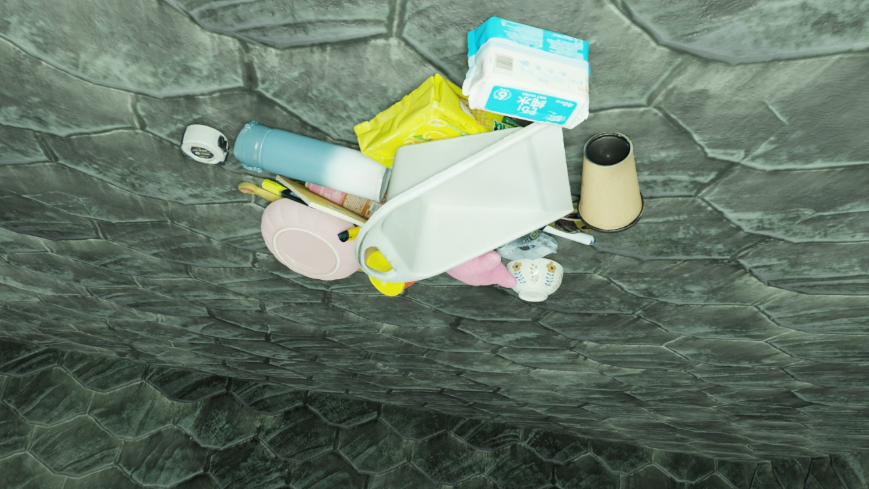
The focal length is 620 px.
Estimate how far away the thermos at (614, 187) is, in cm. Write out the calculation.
Edges: (610, 132), (610, 232)
Physical size across the line of sight ≈ 13.6 cm
Size in pixels = 232 − 132 = 100 px
Distance = focal length × physical size / size in pixels = 620 × 13.6 / 100 = 84.3 cm
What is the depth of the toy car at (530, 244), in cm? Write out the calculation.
Edges: (501, 257), (555, 238)
Physical size across the line of sight ≈ 10.2 cm
Size in pixels = √((555 − 501)² + (257 − 238)²) = 57 px
Distance = focal length × physical size / size in pixels = 620 × 10.2 / 57 = 110.9 cm
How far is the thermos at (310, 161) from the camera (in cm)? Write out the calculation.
Edges: (235, 141), (386, 183)
Physical size across the line of sight ≈ 22.3 cm
Size in pixels = √((386 − 235)² + (183 − 141)²) = 157 px
Distance = focal length × physical size / size in pixels = 620 × 22.3 / 157 = 88.1 cm
